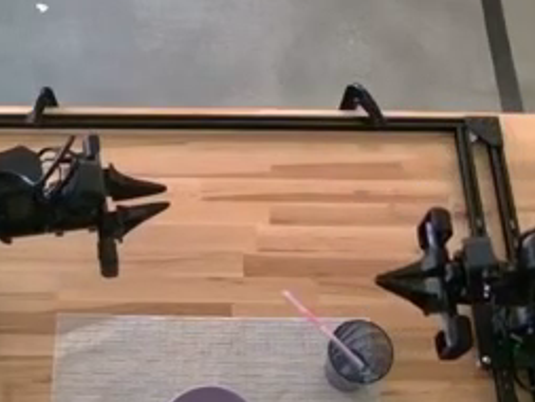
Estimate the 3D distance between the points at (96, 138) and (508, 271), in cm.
53.8
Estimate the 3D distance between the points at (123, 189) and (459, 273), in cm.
43.1
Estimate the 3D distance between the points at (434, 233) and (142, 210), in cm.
37.8
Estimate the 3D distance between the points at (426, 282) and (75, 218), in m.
0.435
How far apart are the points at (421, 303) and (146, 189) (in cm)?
37.8
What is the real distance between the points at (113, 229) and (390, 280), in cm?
34.7
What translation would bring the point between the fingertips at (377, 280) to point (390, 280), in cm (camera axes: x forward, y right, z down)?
-0.8, 1.4, -0.1
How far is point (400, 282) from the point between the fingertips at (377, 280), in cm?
2.8
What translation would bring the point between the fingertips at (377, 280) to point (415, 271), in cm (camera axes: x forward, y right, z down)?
-0.6, 4.6, -1.1
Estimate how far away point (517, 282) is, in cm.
82.1
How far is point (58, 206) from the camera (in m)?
0.816
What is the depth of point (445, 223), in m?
0.851
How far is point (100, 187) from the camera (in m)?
0.782
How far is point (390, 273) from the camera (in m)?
0.837
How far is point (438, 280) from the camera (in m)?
0.814
